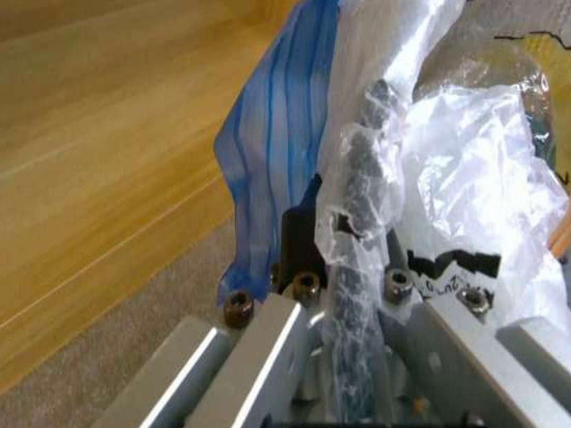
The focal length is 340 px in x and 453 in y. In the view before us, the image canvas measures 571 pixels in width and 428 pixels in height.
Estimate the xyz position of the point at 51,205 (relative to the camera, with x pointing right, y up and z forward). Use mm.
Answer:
(-245, 7, 364)

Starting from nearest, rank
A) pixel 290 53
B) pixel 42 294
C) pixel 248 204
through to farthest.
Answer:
1. pixel 290 53
2. pixel 248 204
3. pixel 42 294

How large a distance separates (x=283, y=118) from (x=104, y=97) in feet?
1.26

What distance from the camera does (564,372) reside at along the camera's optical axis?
7.1 cm

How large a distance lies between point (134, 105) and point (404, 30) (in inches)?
17.15

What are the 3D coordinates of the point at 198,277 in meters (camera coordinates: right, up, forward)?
(-0.110, -0.060, 0.441)

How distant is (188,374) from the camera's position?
0.08 metres

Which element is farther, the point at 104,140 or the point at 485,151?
the point at 104,140

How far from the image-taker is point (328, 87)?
0.14 metres

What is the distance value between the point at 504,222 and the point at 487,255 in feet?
0.04

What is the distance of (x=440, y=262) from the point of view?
119 mm

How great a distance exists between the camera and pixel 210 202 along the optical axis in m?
0.44

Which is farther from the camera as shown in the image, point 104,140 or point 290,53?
point 104,140

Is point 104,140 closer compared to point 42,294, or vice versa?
point 42,294

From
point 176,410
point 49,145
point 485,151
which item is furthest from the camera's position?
point 49,145

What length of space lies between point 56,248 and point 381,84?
0.36 meters

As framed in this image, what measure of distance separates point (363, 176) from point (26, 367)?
39.8 centimetres

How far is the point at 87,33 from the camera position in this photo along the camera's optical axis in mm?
494

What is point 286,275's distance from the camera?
109 millimetres

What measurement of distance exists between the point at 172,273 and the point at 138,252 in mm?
56

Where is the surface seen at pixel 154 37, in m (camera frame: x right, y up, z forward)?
(-0.201, 0.204, 0.525)

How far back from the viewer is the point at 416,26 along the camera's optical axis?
96 millimetres

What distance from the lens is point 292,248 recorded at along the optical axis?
4.49 inches
